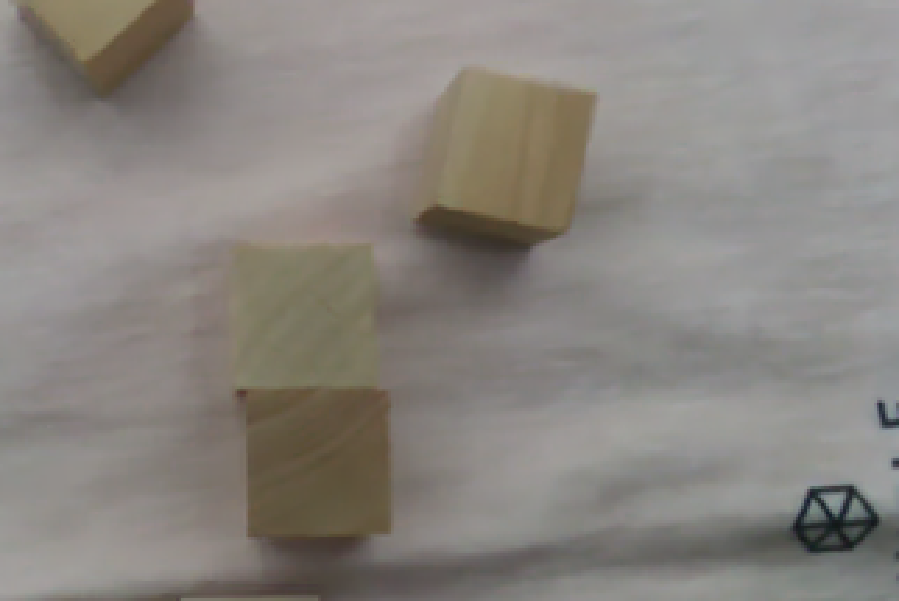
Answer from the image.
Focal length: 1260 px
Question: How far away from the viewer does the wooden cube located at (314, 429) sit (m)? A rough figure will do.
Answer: 0.26

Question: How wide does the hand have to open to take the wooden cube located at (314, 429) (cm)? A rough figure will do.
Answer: 3

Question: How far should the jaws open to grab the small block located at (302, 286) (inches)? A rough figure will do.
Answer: 1

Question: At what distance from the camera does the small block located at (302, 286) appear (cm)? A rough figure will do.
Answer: 26

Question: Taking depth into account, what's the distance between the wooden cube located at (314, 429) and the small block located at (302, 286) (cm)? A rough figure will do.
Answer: 3

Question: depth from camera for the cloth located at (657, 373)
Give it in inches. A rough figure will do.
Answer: 11

